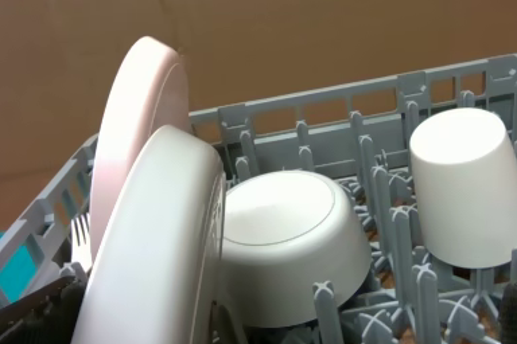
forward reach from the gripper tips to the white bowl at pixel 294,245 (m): 0.133
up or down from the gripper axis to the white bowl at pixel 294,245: down
